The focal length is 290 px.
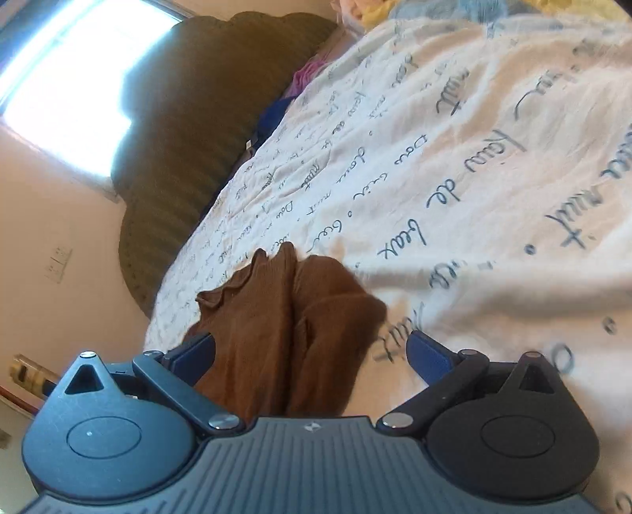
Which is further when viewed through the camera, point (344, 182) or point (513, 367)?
point (344, 182)

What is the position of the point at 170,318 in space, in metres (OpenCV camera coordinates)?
(-0.327, 0.122, 0.613)

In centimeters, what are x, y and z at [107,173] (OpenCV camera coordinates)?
(-92.6, -41.4, 103.9)

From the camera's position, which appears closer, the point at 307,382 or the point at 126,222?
the point at 307,382

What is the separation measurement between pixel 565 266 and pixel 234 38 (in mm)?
1822

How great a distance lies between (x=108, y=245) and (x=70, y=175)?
1.298 ft

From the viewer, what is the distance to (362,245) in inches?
8.22

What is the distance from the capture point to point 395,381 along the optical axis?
0.445 feet

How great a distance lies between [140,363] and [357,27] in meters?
0.830

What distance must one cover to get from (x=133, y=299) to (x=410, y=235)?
1.278 meters

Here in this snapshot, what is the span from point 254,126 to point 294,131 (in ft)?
3.223

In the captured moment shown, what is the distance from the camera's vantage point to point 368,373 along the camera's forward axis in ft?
0.499

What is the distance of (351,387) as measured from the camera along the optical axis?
151mm

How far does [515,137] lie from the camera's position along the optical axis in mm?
123

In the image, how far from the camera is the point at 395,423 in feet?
0.181

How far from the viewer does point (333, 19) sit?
1.603 metres

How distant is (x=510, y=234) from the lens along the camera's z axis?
0.112 meters

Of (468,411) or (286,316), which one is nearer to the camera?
(468,411)

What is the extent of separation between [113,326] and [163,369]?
4.292 feet

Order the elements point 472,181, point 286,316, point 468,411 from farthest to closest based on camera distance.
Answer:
1. point 286,316
2. point 472,181
3. point 468,411

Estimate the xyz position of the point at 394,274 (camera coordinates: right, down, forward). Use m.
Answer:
(0.047, 0.005, 0.166)

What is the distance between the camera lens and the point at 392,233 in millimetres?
185

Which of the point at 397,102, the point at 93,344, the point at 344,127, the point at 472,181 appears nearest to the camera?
the point at 472,181
